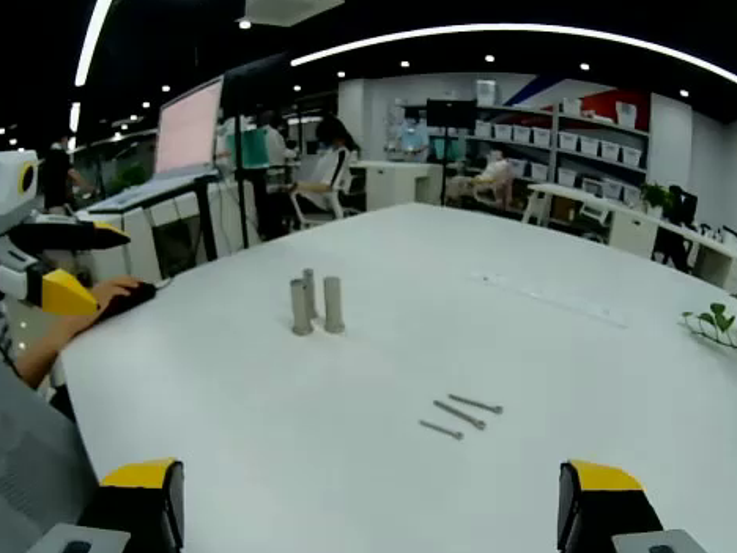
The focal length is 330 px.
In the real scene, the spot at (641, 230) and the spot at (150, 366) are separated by 10 feet, point to point.
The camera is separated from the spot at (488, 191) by 14 feet.
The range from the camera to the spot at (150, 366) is 1 foot.
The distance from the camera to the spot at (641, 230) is 7 feet.
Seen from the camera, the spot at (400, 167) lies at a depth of 12 feet.
